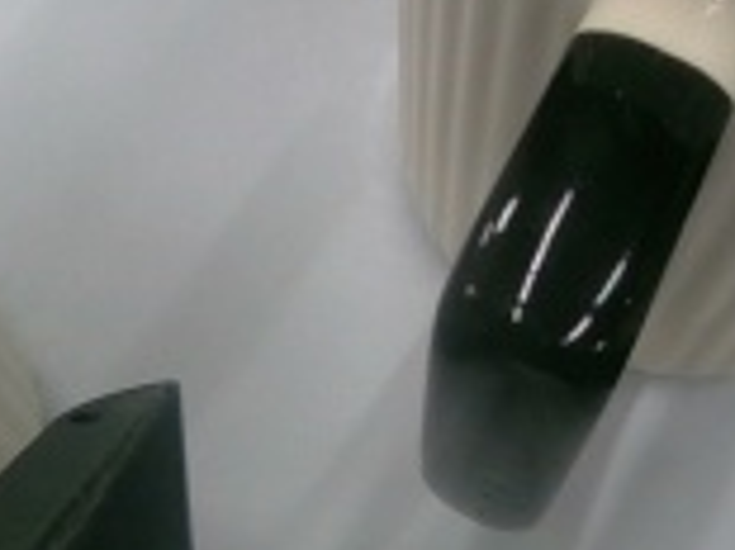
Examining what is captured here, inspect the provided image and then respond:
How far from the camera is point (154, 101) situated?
179 millimetres

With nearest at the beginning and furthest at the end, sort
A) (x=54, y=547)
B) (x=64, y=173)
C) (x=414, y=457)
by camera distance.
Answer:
1. (x=54, y=547)
2. (x=414, y=457)
3. (x=64, y=173)

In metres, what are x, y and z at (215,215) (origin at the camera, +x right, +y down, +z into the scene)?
(-0.024, -0.009, 0.168)

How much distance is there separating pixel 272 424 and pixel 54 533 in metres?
0.080

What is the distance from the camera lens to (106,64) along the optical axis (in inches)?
7.18

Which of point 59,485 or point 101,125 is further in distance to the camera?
point 101,125

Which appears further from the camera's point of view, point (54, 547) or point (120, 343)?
point (120, 343)

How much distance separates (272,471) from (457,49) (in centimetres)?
7.2

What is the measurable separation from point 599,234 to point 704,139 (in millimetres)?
13

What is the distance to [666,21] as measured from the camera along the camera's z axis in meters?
0.083

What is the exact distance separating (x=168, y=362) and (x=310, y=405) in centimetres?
2.2

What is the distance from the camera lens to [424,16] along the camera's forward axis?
10.4 centimetres

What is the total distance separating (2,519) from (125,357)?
8.4 cm

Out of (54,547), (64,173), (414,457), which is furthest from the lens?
(64,173)

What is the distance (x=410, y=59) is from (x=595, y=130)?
0.046 m

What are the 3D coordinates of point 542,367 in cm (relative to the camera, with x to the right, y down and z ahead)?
(1.2, 0.7, 7.1)

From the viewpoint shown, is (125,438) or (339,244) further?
(339,244)

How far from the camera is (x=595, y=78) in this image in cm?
7.9

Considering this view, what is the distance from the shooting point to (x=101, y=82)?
181 millimetres

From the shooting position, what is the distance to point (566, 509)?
14.5 centimetres

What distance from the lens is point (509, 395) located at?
2.93 inches

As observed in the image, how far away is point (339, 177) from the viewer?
6.76 inches

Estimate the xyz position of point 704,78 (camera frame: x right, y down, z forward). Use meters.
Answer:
(0.026, -0.015, 0.080)
